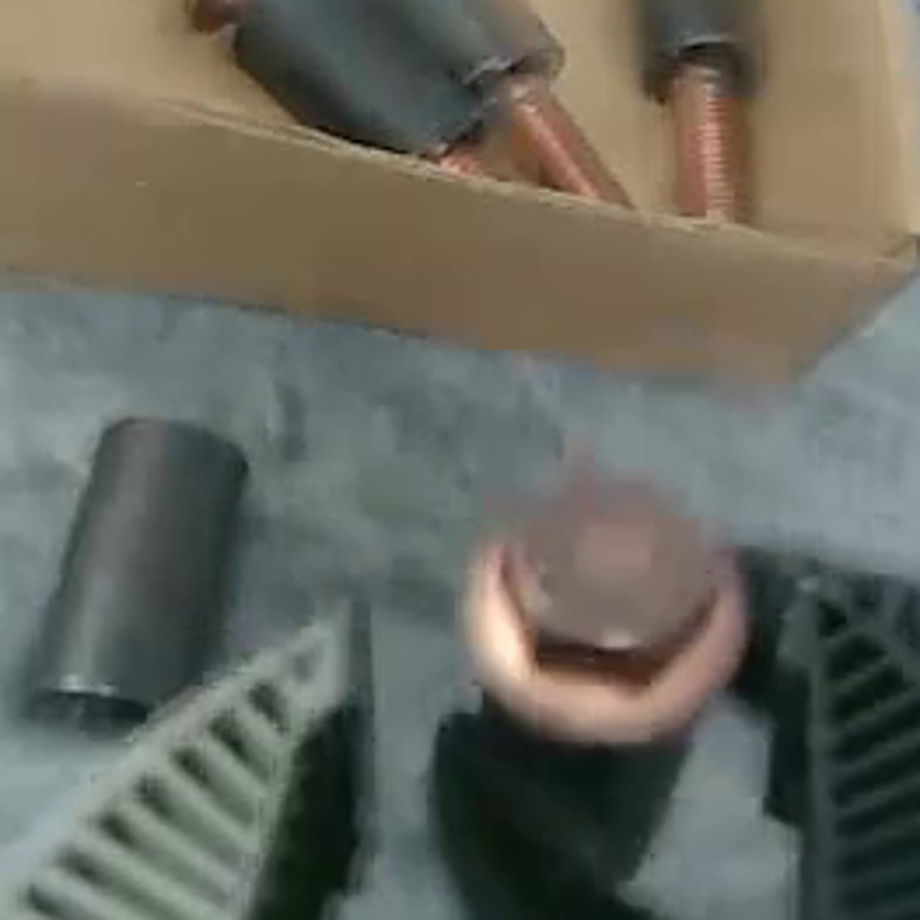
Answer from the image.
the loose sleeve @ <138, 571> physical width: 0.6 in
